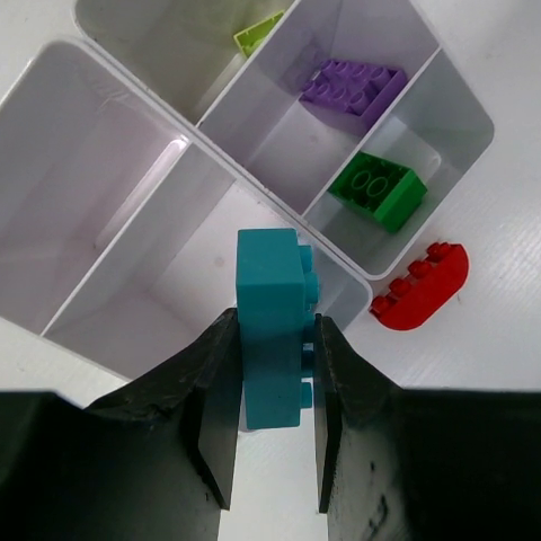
[request] If the small green brick located at x=375, y=186 stays put, does the teal lego located at x=277, y=282 need a nudge closer to the camera or farther from the camera to meet it?
[reply] Farther
[request] Relative to the teal lego located at x=277, y=282, tell me if the small green brick located at x=375, y=186 is right or left in the image.
[reply] Right
[request] For avoiding the purple brick located at x=347, y=95, which lateral direction is correct for the gripper?
[reply] Left
[request] The purple brick located at x=347, y=95 doesn't move, so does the teal lego located at x=277, y=282 have to travel farther from the camera or closer to the camera to get to it?
[reply] Farther
[request] For reaching the small green brick located at x=375, y=186, does the teal lego located at x=277, y=282 go up or down in the picture?
[reply] Up
